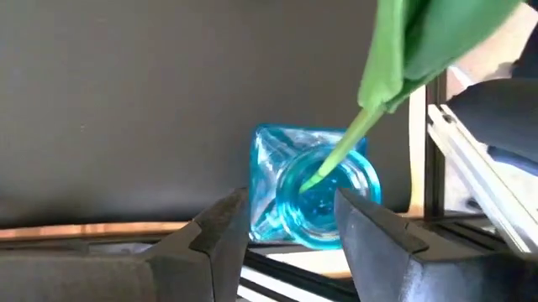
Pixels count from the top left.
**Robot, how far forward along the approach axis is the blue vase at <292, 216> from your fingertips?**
Approximately 8 mm.

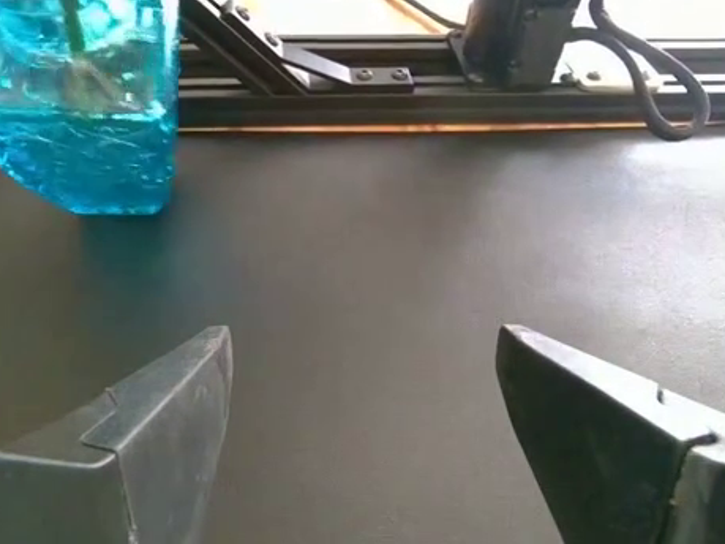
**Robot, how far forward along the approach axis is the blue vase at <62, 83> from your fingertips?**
Approximately 93 mm.

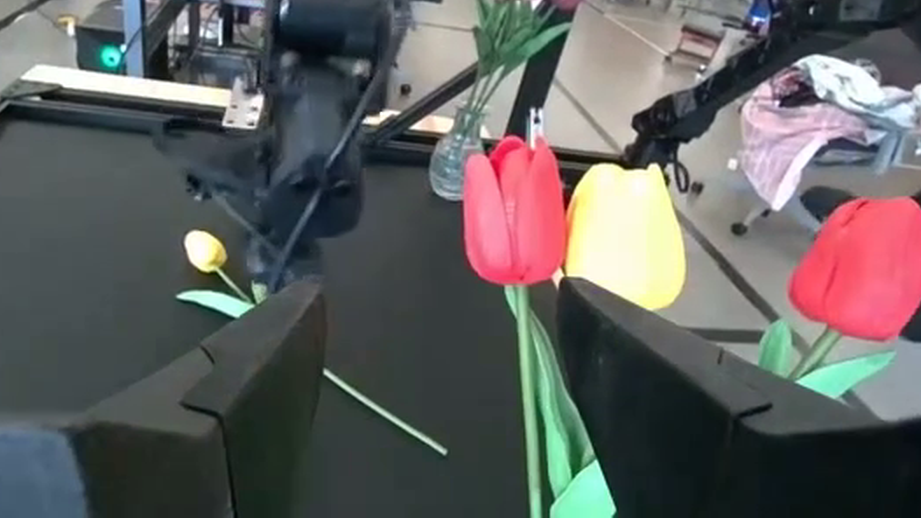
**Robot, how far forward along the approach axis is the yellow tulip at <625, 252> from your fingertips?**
Approximately 54 mm.

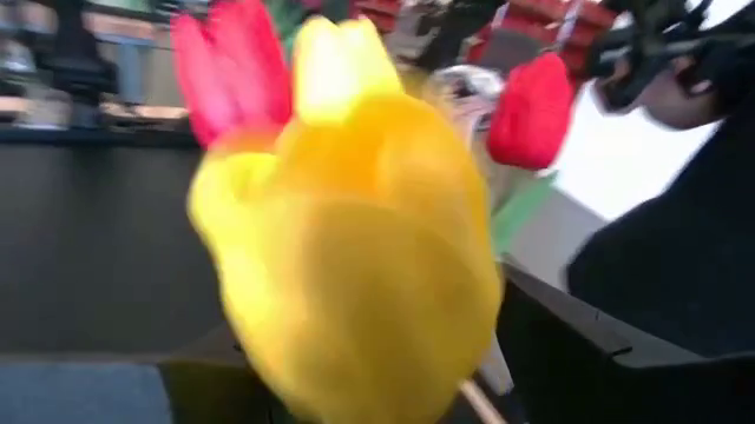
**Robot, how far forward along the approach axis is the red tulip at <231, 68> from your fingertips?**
Approximately 12 mm.

